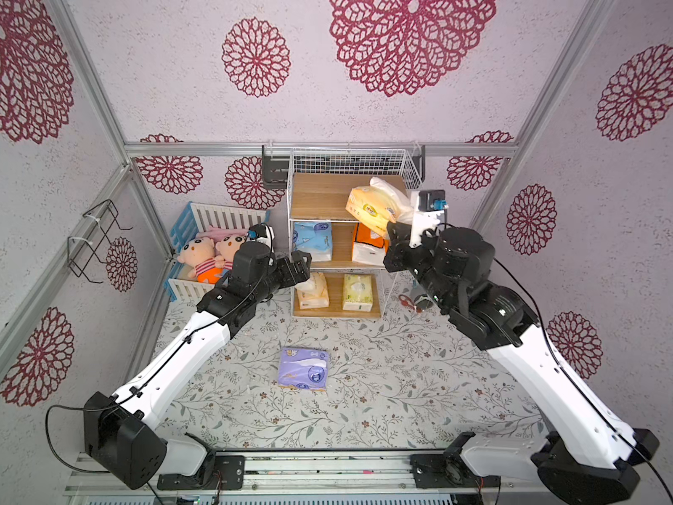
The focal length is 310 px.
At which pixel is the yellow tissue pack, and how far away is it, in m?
(379, 204), 0.613 m
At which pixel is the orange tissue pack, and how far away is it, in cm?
(364, 251), 80.7 cm
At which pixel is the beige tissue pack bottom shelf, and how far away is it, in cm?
(313, 293), 103.1 cm
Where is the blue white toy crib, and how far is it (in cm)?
(210, 216), 112.0 cm
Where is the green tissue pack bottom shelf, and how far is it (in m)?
(358, 289), 1.032 m
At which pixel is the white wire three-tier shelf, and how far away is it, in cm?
(345, 203), 67.8 cm
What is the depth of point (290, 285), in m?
0.671
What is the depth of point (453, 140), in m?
0.957
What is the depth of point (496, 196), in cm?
106.1
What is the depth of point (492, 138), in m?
0.955
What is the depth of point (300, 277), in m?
0.675
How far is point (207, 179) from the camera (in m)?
1.049
